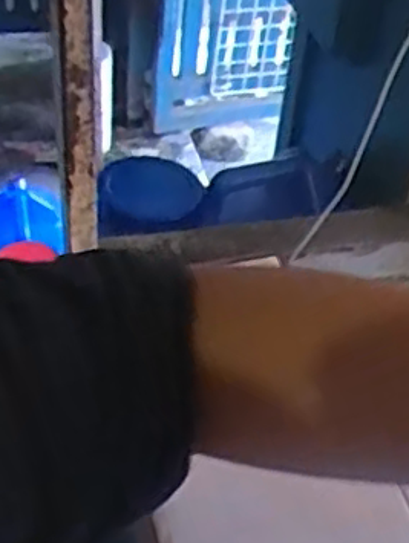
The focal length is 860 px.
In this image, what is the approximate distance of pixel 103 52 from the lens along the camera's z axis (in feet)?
7.065

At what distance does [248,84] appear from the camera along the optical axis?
8.134 feet

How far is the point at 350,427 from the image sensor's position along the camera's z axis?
12.42 inches

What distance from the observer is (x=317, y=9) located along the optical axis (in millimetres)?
1069

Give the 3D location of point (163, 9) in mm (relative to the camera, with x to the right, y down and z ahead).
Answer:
(-109, -696, 2277)

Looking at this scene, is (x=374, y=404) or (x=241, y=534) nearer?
(x=374, y=404)

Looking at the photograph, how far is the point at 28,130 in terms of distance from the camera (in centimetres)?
220.0

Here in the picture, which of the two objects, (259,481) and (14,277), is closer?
(14,277)

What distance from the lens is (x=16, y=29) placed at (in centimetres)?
262.9

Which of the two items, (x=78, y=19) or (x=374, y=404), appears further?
(x=78, y=19)

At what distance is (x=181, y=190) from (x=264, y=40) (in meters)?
1.513

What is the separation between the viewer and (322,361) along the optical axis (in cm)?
30.6

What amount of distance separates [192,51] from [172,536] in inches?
77.99

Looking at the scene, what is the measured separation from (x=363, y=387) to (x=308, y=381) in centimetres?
2.0

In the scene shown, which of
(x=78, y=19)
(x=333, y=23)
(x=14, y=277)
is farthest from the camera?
(x=333, y=23)

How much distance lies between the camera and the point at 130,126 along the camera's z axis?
2.539 metres

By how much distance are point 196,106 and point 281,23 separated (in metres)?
0.344

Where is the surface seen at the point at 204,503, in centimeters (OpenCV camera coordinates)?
(0.0, 17.8, 65.6)

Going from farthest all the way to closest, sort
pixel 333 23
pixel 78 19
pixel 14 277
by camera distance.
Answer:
pixel 333 23 → pixel 78 19 → pixel 14 277

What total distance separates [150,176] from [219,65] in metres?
1.532

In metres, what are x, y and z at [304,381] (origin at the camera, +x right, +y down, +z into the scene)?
(0.036, 0.040, 0.311)

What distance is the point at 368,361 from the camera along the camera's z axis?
0.995 feet

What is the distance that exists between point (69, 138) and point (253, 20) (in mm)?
1778
